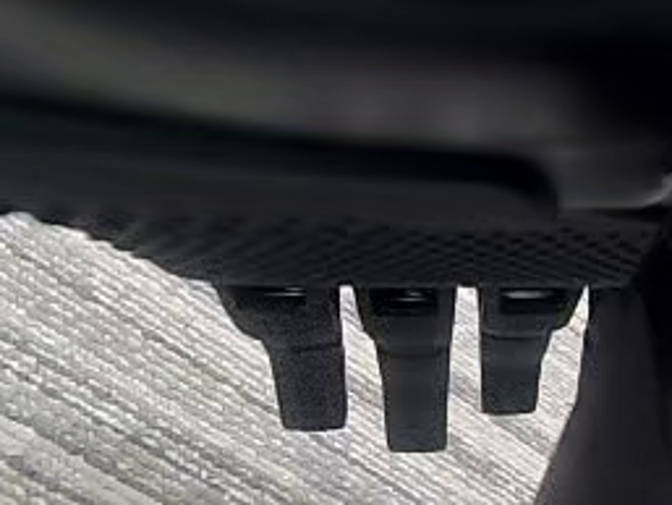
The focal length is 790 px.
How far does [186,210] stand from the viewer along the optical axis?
0.071 meters

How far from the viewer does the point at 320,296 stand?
119 mm

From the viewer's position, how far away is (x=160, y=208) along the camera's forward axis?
2.79 inches

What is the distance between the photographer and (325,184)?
0.064 meters

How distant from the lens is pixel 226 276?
90 mm

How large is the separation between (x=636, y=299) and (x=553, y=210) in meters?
0.010

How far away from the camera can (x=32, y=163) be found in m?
0.066

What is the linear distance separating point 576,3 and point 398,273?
4.1cm

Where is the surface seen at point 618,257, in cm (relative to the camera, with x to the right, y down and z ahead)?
(2.6, 0.0, 7.1)

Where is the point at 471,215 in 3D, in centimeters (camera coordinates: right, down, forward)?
(1.1, -0.3, 6.6)

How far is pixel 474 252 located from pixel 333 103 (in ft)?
0.079

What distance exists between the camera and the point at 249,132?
6.1 cm

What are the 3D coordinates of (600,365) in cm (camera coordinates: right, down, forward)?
(2.2, 0.9, 6.3)

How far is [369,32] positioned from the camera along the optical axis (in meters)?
0.054

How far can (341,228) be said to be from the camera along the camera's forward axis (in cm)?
7.4
